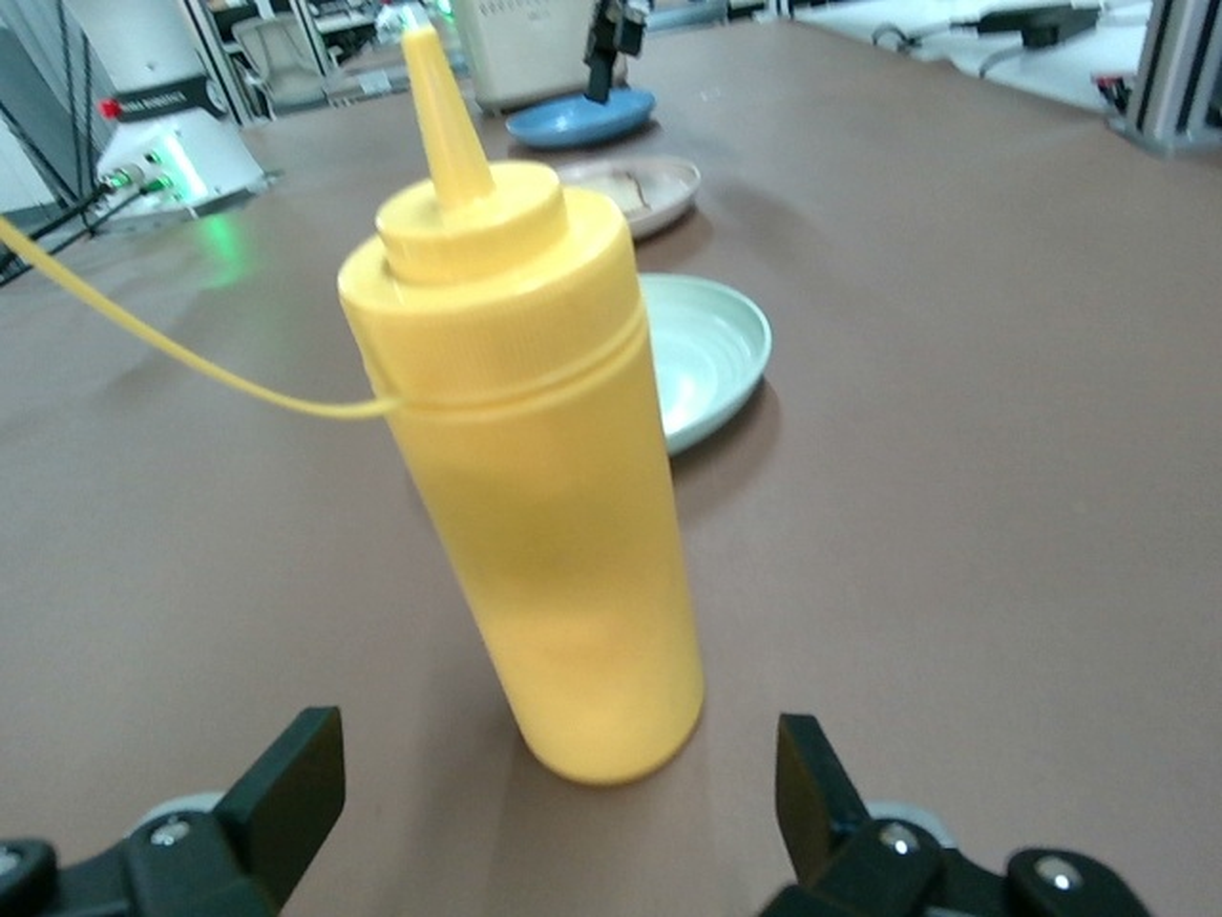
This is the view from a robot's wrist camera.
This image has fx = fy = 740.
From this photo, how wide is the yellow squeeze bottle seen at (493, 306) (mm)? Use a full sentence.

The span of the yellow squeeze bottle seen at (493, 306) from edge to edge is 53 mm.

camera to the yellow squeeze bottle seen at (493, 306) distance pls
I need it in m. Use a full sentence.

The depth of the yellow squeeze bottle seen at (493, 306) is 0.124 m.

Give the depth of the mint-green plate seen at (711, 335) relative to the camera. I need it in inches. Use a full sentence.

The mint-green plate seen at (711, 335) is at a depth of 16.8 in.

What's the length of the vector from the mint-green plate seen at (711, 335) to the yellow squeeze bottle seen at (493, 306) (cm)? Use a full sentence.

The yellow squeeze bottle seen at (493, 306) lies at a distance from the mint-green plate seen at (711, 335) of about 31.6 cm.

